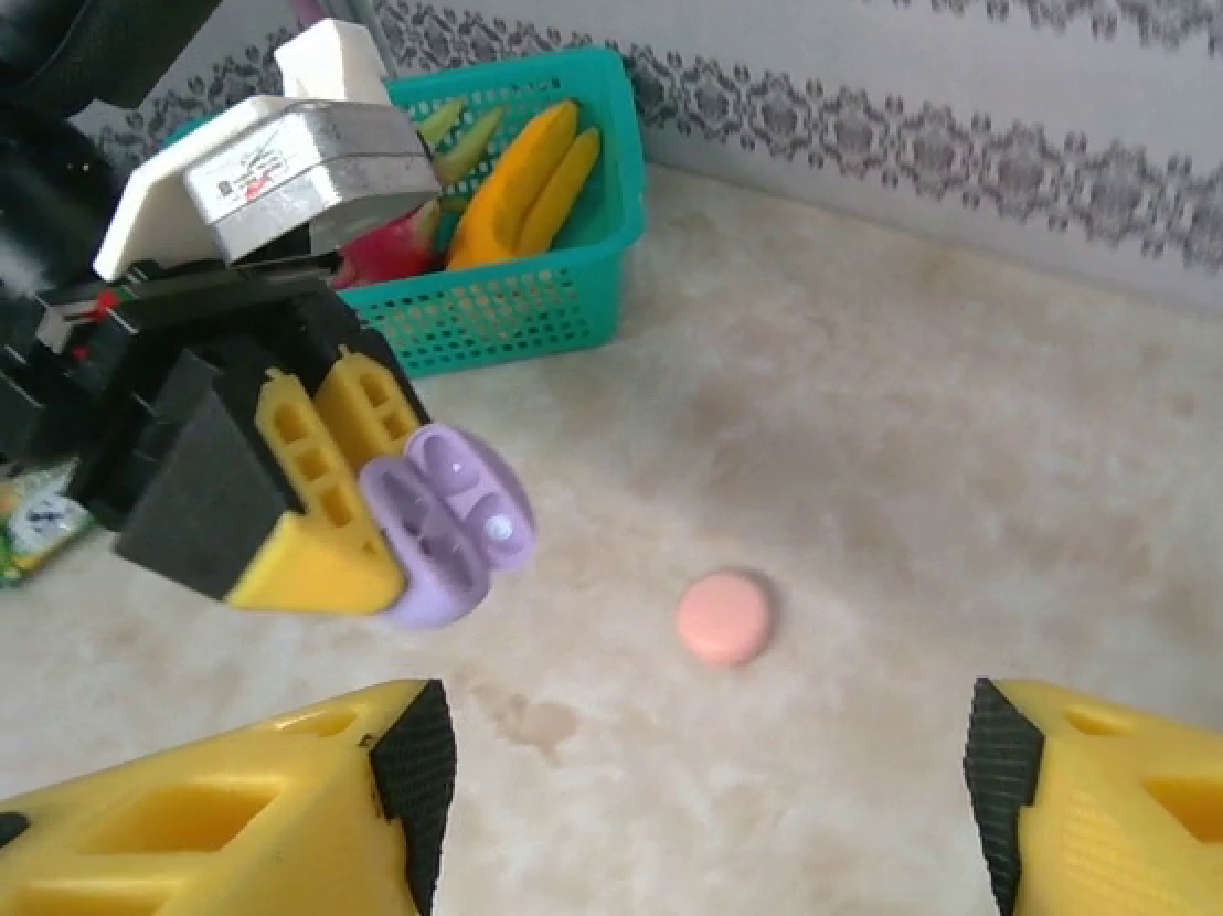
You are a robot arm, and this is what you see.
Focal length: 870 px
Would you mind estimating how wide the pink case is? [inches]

1.9 inches

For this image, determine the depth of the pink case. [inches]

17.0 inches

